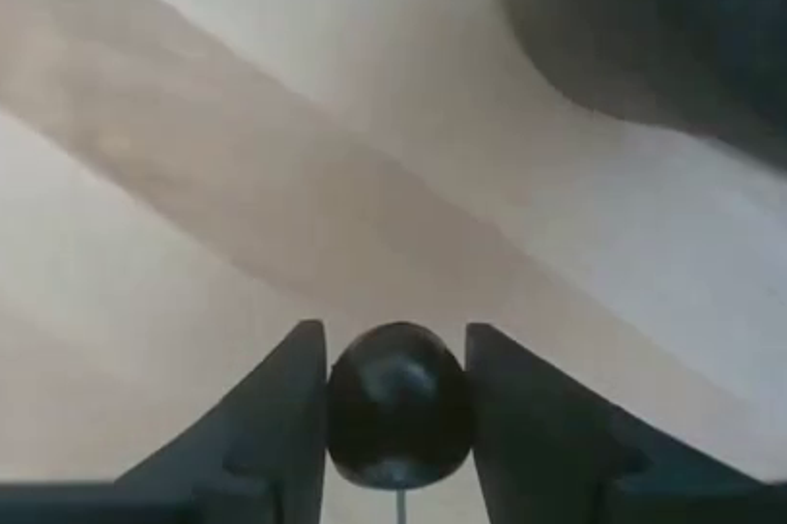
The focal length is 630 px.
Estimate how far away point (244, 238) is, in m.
0.175
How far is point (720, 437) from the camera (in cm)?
18.0
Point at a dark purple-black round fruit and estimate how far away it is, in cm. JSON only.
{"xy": [399, 389], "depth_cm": 9.3}
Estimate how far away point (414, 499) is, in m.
0.182
